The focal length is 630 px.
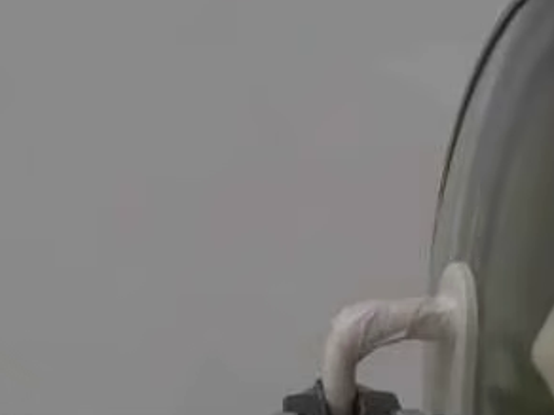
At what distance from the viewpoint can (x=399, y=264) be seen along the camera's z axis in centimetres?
47.5

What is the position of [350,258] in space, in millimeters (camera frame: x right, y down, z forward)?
(56, 39, 472)

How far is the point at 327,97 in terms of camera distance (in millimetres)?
470

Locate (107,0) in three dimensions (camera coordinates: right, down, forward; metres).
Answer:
(-0.120, -0.145, 0.457)

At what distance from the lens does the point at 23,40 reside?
45.2 cm

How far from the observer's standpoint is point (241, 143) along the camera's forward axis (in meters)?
0.465

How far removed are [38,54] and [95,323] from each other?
19.5 centimetres

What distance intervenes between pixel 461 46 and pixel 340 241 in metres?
0.173

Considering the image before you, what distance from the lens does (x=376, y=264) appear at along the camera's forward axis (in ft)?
1.555

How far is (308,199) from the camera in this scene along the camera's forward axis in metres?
0.469

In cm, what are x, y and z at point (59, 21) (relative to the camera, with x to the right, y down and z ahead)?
(-15.2, -13.0, 45.4)

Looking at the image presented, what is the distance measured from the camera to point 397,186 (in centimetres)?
47.5

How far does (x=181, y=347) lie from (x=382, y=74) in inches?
9.96

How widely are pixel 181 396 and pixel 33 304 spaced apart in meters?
0.127

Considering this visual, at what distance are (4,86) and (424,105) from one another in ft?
0.995

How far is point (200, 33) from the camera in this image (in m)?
0.462

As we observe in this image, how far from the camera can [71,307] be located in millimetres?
455

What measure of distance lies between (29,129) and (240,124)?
0.488ft
